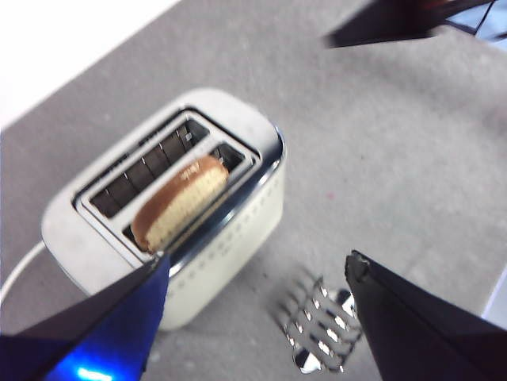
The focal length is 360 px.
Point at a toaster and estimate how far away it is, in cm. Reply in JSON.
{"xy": [230, 230], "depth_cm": 36.3}
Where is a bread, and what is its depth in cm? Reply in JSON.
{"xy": [181, 202], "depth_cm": 32.9}
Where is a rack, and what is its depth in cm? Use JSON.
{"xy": [321, 333], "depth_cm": 46.1}
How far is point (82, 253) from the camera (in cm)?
33.8
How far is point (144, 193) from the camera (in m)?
0.367
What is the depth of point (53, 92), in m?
0.667
